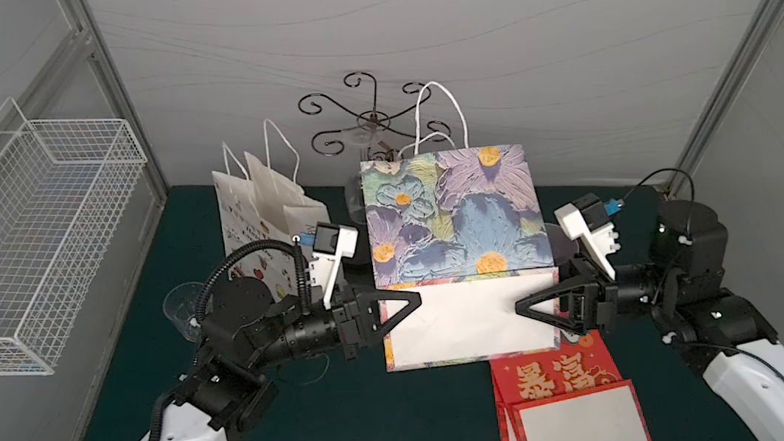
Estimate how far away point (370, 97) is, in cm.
93.6
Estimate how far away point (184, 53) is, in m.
1.00
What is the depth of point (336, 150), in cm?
83.0
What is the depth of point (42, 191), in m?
0.80
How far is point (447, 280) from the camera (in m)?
0.62
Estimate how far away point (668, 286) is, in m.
0.57
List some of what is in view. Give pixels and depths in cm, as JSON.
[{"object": "red RICH paper bag", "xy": [510, 425], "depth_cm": 87.3}]
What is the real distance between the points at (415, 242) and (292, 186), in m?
0.33
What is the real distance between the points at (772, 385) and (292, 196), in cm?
69.4
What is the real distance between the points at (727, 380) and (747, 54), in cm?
74.5
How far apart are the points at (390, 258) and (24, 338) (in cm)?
39.2
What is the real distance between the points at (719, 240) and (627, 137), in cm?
71.4
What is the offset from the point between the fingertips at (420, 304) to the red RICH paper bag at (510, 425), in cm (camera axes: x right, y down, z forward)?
15.5, 22.6, 24.6
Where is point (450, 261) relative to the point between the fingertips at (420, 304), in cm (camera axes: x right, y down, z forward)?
3.5, -5.0, -0.2
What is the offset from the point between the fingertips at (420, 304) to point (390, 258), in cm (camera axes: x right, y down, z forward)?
-3.4, -5.3, -0.2
